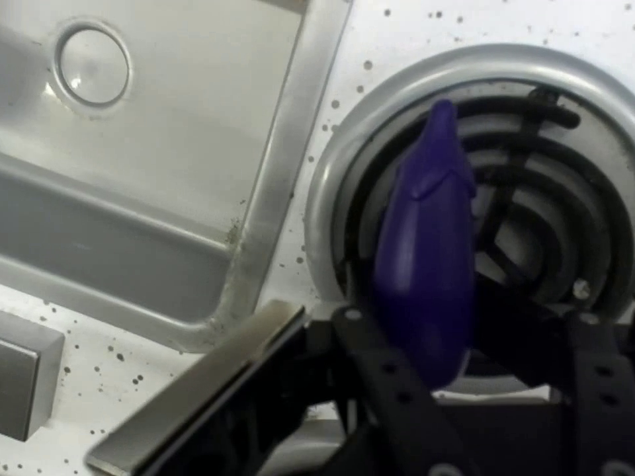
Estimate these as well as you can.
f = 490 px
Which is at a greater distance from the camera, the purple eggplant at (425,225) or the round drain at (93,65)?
When the purple eggplant at (425,225) and the round drain at (93,65) are compared by camera distance, the farther is the round drain.

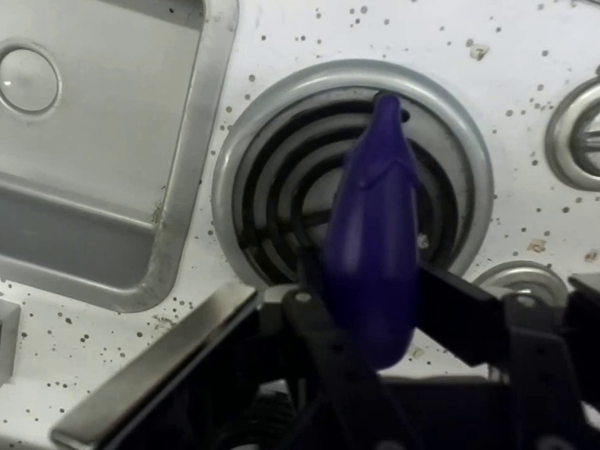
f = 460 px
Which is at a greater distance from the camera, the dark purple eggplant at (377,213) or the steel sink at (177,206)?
When the dark purple eggplant at (377,213) and the steel sink at (177,206) are compared by camera distance, the farther is the steel sink.

